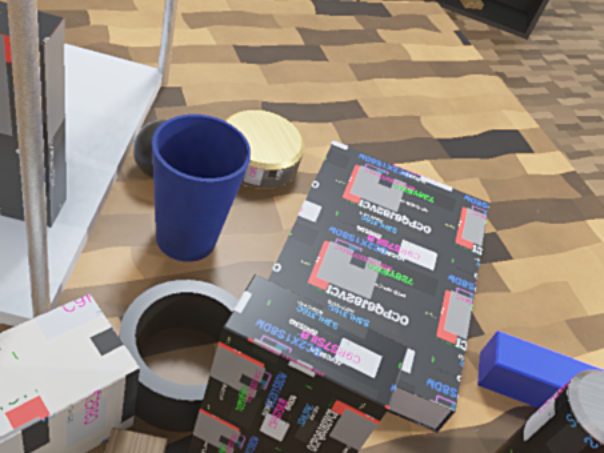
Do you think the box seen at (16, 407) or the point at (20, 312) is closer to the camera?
the box seen at (16, 407)

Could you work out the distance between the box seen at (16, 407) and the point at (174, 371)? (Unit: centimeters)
14.2 cm

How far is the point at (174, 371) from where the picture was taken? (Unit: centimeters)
50.6 cm

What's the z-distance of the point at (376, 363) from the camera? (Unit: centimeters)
33.0 cm

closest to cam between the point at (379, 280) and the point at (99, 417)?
the point at (99, 417)

